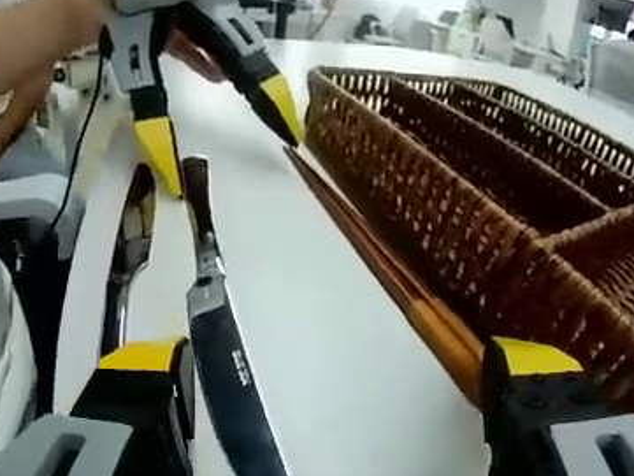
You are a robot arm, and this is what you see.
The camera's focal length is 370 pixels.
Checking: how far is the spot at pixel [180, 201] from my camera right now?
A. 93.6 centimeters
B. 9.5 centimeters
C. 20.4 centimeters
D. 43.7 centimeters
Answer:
C
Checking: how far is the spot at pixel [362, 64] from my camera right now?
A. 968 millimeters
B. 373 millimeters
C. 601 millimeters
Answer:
C
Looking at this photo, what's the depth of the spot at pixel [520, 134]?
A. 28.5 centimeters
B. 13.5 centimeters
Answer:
A
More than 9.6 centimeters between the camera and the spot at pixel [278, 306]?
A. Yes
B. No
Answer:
A
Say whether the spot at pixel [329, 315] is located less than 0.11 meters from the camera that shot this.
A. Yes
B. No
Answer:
B
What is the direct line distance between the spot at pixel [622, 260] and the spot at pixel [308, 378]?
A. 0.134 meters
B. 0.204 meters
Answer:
B
